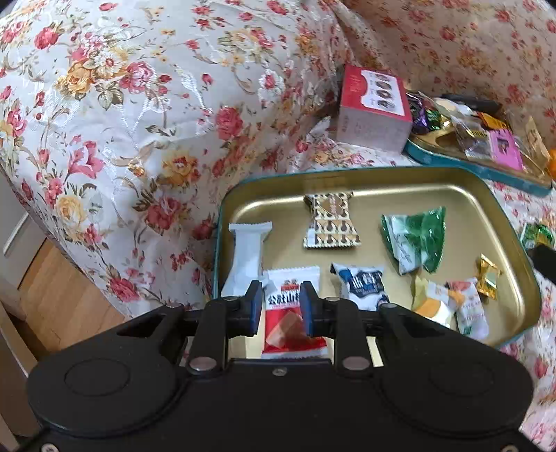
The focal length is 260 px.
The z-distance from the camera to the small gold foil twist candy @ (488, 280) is 18.8cm.
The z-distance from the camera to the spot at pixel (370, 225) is 25.8cm.
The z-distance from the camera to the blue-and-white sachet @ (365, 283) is 19.2cm.
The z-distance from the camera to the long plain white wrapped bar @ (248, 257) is 21.5cm.
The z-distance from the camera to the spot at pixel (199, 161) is 16.6cm.
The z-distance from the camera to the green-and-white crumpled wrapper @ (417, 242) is 21.1cm.
